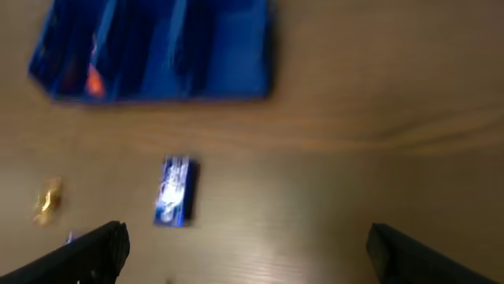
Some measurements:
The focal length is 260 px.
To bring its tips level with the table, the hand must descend 0.187m.
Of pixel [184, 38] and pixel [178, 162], pixel [178, 162] is lower.
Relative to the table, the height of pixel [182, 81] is 0.047m.
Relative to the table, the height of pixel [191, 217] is 0.000m.
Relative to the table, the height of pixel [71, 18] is 0.055m.
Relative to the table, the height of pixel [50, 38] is 0.072m.
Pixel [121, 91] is 0.039m above the table.
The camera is 0.289m above the table.
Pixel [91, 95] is 0.035m above the table.
